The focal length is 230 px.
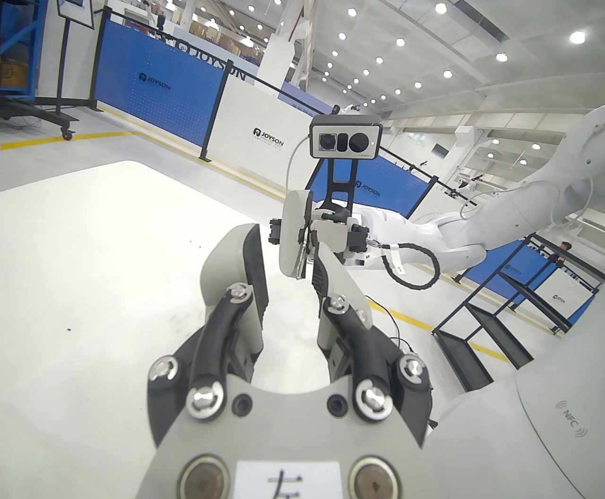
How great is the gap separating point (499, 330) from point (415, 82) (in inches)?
236.77

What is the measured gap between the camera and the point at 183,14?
448.2cm

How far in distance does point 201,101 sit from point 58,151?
5.450 ft

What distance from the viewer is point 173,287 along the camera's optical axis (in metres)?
0.32

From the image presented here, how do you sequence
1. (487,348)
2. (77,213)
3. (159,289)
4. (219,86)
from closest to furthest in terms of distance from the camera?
(159,289) → (77,213) → (487,348) → (219,86)

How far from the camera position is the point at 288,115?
2.79 metres

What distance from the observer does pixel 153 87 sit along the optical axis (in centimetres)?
265.9

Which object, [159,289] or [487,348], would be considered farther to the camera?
[487,348]

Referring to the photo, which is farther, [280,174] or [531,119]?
[531,119]

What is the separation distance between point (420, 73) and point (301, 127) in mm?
4082

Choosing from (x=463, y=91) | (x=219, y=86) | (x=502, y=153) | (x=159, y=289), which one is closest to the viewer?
(x=159, y=289)

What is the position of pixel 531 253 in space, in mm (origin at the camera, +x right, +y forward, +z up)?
(3716, 3312, -66)

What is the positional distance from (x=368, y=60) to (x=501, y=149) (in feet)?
12.51

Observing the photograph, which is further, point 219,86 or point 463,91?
point 463,91

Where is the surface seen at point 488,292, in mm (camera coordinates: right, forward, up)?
(3319, 3731, -737)

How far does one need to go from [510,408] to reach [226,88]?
3417mm

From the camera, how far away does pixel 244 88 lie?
2654mm

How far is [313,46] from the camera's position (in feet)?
18.50

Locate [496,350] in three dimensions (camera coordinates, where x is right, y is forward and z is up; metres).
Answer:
(2.279, 2.414, -1.144)

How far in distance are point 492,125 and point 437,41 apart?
223.0 centimetres

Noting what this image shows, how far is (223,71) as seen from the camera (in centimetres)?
257.4

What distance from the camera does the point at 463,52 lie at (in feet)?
12.00

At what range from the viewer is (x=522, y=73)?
3.35 metres
